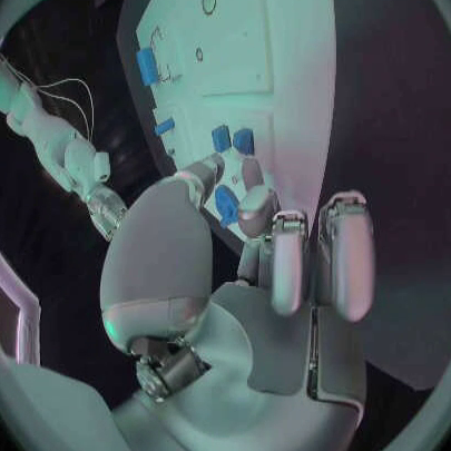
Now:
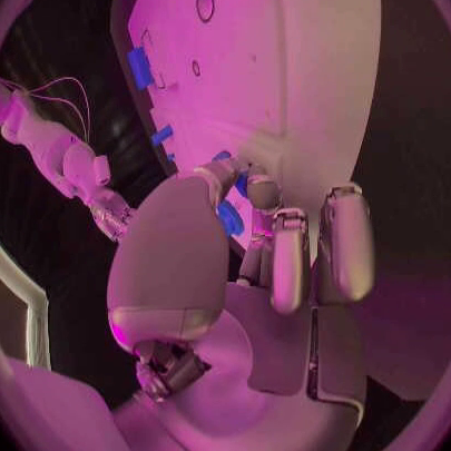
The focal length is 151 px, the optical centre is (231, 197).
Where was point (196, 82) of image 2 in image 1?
[199, 66]
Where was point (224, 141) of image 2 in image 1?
[220, 117]
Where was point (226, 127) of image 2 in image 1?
[224, 101]
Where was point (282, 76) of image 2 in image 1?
[267, 43]
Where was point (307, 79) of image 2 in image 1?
[286, 41]
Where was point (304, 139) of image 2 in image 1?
[288, 91]
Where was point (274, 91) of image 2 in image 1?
[262, 56]
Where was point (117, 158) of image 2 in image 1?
[117, 168]
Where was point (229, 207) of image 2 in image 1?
[228, 191]
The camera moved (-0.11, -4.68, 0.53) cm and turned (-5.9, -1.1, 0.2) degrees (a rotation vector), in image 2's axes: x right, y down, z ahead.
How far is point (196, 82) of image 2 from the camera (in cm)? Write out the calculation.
In image 1: (199, 66)
Lens distortion: too large to triangulate
Estimated depth ≈ 13.5 cm
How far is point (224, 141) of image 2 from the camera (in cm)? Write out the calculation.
In image 1: (220, 117)
Lens distortion: too large to triangulate
Estimated depth ≈ 15.7 cm
